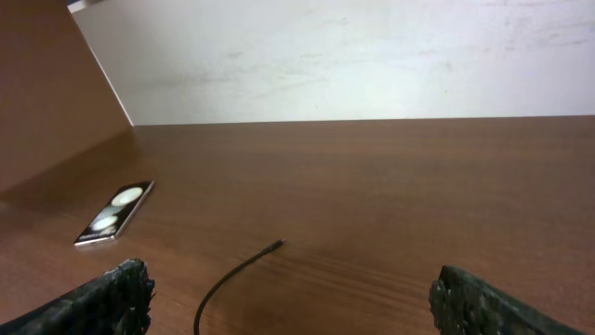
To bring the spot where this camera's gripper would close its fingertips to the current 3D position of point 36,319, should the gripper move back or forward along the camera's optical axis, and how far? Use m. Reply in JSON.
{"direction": "back", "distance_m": 0.036}

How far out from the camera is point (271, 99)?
0.730 metres

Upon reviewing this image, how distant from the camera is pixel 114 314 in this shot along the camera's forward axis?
0.078 m

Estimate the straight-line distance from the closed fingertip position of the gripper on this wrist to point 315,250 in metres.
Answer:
0.258

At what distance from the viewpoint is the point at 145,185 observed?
58.3 cm

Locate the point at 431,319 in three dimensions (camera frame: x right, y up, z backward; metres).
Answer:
(0.113, -0.127, -0.248)

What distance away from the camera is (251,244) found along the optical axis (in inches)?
14.90

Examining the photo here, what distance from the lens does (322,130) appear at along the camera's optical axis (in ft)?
2.124

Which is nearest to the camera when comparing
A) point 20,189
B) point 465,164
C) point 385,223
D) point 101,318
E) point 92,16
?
point 101,318

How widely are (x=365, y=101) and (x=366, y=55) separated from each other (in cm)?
9.4

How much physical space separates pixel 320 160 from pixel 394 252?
244 millimetres

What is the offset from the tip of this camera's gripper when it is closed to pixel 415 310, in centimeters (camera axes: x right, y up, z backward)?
(10.4, -8.9, -16.3)

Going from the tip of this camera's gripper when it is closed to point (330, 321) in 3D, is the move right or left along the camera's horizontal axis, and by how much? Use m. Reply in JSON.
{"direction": "right", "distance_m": 0.032}

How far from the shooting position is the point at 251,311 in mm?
292

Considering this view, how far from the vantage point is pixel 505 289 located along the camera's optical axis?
25.6cm

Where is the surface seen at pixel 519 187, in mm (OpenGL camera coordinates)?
(272, -25, -362)

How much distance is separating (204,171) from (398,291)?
1.428 feet

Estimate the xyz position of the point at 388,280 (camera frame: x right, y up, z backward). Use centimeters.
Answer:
(9.0, -11.0, -29.0)

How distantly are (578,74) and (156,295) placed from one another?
658 millimetres

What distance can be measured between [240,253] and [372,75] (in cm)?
42.3

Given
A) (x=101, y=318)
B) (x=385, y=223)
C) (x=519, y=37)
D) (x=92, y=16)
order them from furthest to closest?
(x=92, y=16) > (x=519, y=37) > (x=385, y=223) > (x=101, y=318)

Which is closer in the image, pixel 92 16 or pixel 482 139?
pixel 482 139

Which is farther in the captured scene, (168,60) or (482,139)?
(168,60)

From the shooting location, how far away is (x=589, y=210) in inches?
12.17

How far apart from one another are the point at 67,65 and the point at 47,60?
48 mm

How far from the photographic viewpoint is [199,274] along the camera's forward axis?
35.0 centimetres

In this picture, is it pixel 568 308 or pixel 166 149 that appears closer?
pixel 568 308
